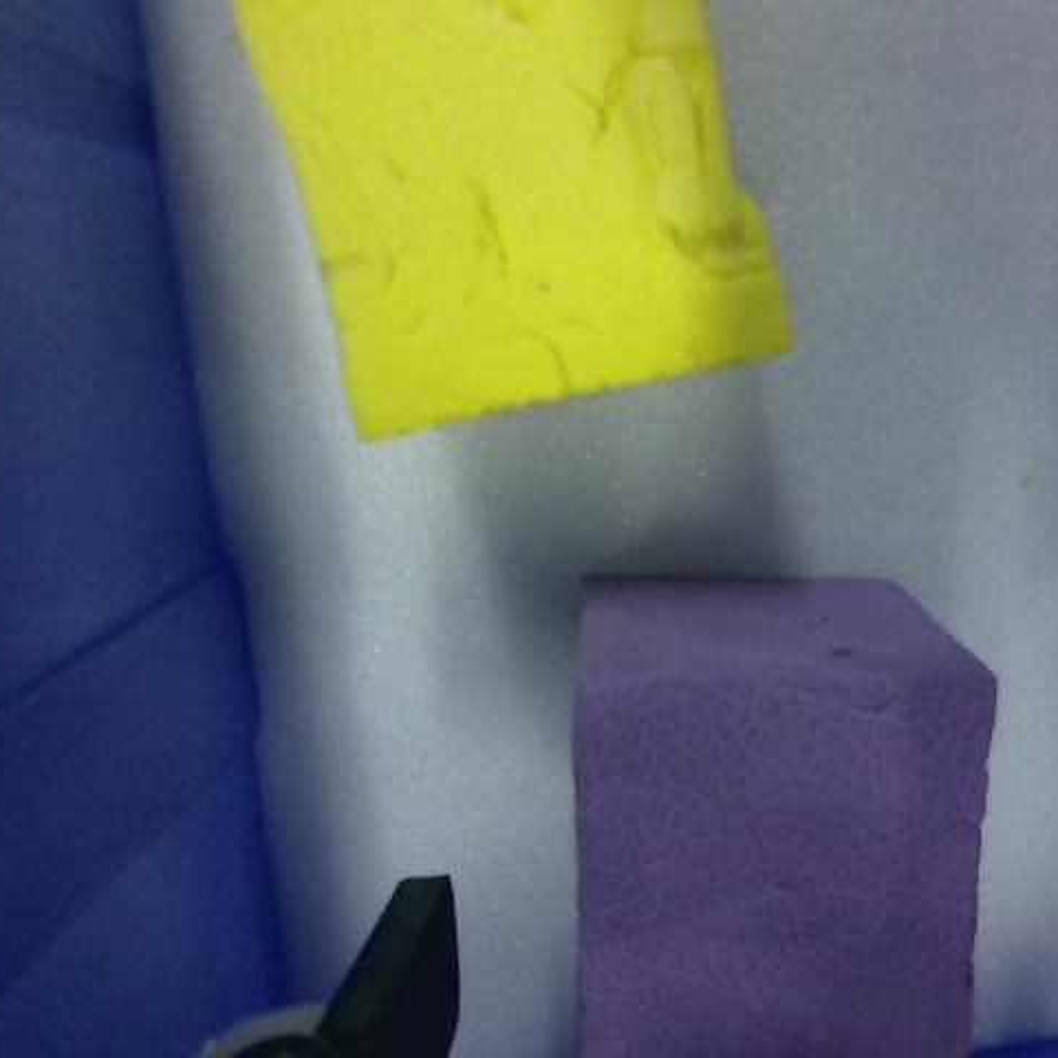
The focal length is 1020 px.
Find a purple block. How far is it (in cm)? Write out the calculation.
Pixel: (785, 737)
Endpoints: (578, 818), (979, 818)
Apparent span = 979 - 578 = 401 px
Real span ~ 5.6 cm
Distance from the camera = focal length * real span / apparent span = 1020 * 5.6 / 401 = 14.2 cm
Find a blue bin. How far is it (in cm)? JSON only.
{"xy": [124, 924], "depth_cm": 14.7}
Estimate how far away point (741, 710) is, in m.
0.141
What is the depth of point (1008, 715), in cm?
20.1
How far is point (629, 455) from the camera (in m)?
0.185
